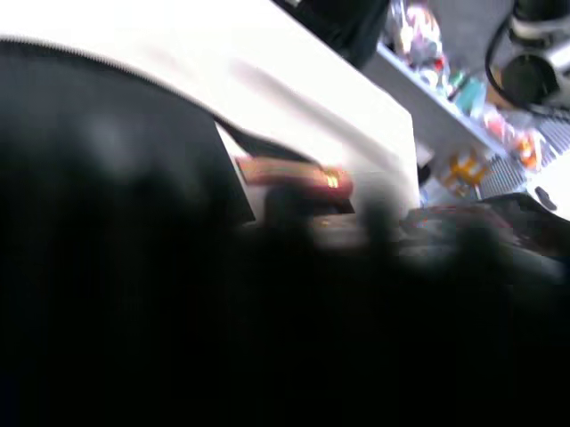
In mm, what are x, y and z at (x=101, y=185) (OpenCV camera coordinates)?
(-68, -11, 131)

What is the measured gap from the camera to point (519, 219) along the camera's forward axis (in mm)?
192

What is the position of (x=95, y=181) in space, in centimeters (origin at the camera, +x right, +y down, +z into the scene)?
(-7.1, -1.3, 13.2)

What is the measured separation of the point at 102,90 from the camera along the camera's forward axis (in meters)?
0.21

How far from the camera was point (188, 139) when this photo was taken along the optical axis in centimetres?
19.3

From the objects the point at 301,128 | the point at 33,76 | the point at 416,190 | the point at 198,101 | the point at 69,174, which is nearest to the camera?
the point at 69,174

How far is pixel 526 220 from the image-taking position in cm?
19.5

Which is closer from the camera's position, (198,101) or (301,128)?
(198,101)

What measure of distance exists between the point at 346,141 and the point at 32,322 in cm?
38.5

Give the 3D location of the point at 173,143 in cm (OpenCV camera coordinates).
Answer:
(-5.5, -3.5, 17.4)

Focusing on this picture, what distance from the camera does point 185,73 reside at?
0.30m

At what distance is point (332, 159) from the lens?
1.198ft

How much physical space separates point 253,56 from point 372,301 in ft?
1.38

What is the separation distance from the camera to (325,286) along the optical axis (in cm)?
6.6

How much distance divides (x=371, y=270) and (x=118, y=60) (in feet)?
0.89

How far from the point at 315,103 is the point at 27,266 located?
403mm

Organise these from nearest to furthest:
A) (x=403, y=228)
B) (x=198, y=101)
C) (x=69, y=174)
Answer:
1. (x=403, y=228)
2. (x=69, y=174)
3. (x=198, y=101)

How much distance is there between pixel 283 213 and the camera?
0.19 meters

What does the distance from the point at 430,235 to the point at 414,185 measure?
412mm

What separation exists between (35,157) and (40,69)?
0.320 feet

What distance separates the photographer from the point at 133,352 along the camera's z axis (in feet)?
0.24

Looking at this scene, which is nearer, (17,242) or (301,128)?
(17,242)

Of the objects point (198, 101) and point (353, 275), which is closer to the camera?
point (353, 275)
